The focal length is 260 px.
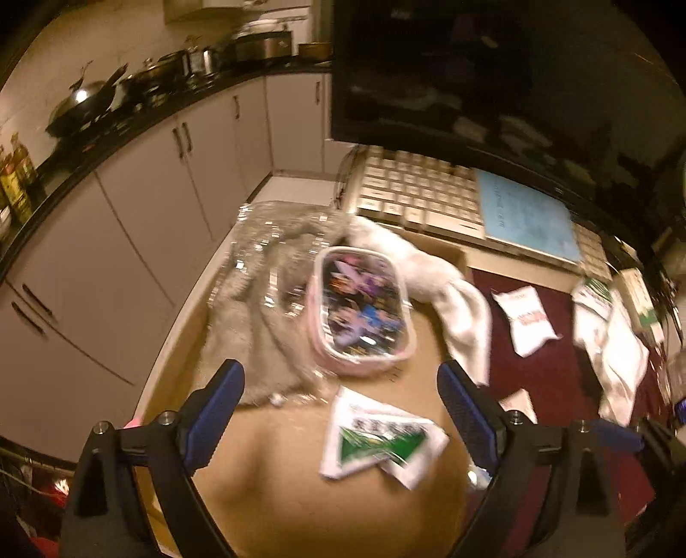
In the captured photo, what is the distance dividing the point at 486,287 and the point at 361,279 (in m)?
0.15

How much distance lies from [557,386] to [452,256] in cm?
18.2

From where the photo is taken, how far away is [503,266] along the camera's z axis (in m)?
0.28

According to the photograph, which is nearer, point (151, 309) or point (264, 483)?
point (264, 483)

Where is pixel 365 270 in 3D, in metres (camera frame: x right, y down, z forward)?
(0.019, -0.015, 0.213)

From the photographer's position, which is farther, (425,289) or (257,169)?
(257,169)

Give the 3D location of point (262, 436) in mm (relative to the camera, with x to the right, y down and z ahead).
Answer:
(-56, 104, 158)

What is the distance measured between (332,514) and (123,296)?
910 millimetres

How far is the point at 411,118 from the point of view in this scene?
0.28 m

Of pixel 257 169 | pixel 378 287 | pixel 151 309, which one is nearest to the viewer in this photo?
pixel 378 287

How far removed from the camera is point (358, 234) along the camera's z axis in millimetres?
236

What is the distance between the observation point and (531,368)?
0.20m

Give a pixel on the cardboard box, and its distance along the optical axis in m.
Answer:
(300, 472), 0.145 m

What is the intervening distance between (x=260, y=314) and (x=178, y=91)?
128.1 centimetres

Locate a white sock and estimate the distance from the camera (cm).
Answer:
(455, 301), 18.9 cm

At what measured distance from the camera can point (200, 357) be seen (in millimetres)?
175

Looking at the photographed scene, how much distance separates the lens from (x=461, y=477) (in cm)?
12.7

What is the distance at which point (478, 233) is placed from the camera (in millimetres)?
273

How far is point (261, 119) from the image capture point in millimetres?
1258
